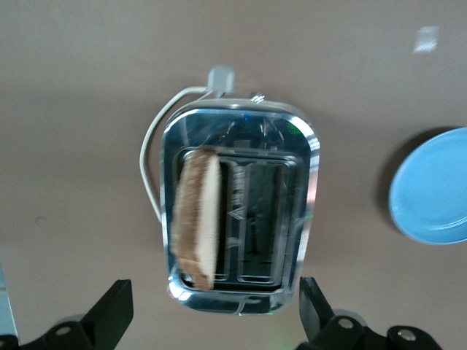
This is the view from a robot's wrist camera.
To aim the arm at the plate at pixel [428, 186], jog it 0.322 m right and 0.023 m up.
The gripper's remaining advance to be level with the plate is 0.293 m.
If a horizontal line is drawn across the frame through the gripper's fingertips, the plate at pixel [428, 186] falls above it.
